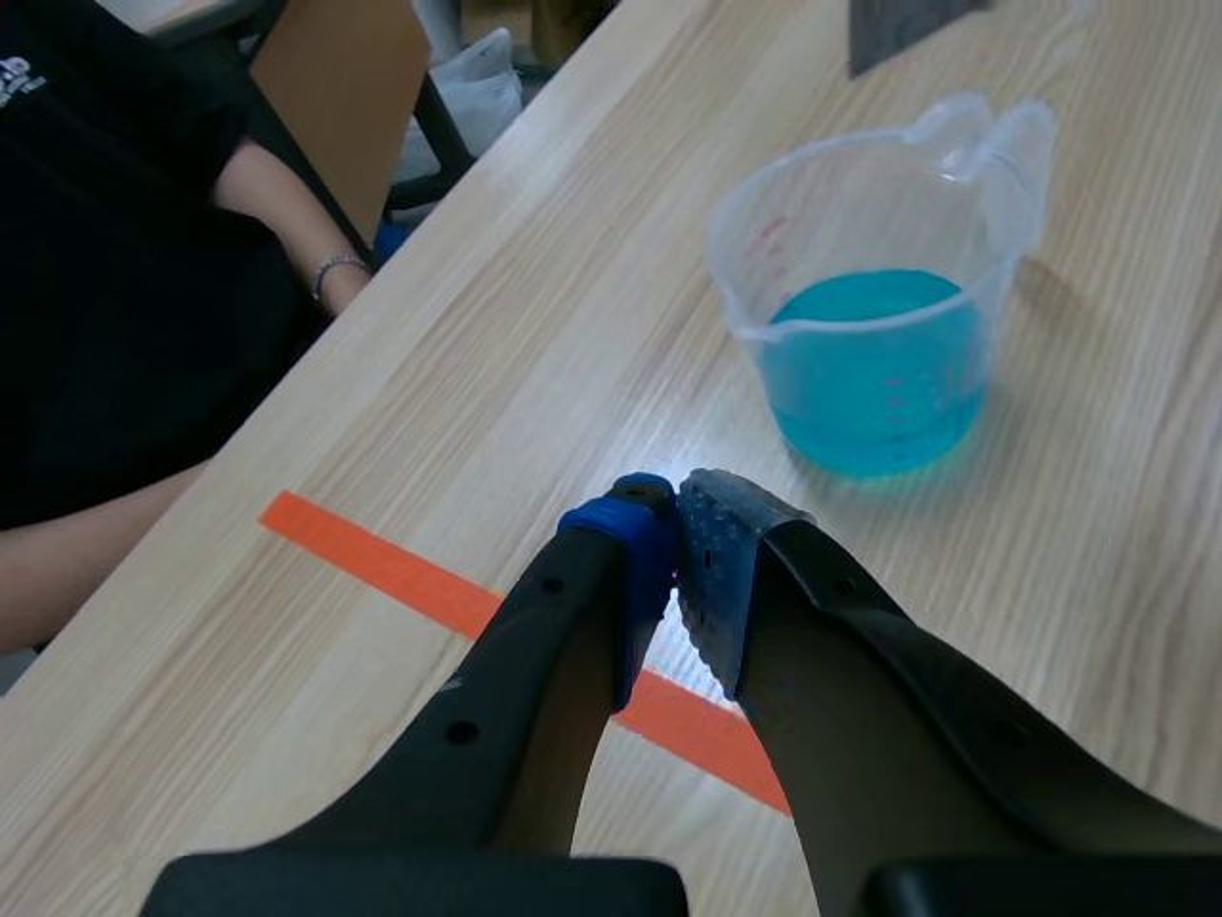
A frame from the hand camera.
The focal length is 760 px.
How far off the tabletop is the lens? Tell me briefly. The lens's height over the tabletop is 9.4 inches.
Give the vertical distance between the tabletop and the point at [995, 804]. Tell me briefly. Relative to the tabletop, the height of the point at [995, 804] is 6.7 inches.
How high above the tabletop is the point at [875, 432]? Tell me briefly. Relative to the tabletop, the height of the point at [875, 432] is 1.2 inches.
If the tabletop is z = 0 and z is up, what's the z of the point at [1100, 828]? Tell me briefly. Relative to the tabletop, the height of the point at [1100, 828] is 6.7 inches.
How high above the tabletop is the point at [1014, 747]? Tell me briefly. The point at [1014, 747] is 6.5 inches above the tabletop.
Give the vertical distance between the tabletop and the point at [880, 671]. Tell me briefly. The point at [880, 671] is 6.4 inches above the tabletop.
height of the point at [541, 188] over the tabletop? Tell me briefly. Measured up from the tabletop, the point at [541, 188] is at 0.0 inches.
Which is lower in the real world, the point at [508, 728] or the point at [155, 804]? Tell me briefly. The one that's lower is the point at [155, 804].
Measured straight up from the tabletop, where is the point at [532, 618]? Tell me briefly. Measured up from the tabletop, the point at [532, 618] is at 6.6 inches.
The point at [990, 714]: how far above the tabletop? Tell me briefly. Measured up from the tabletop, the point at [990, 714] is at 6.5 inches.
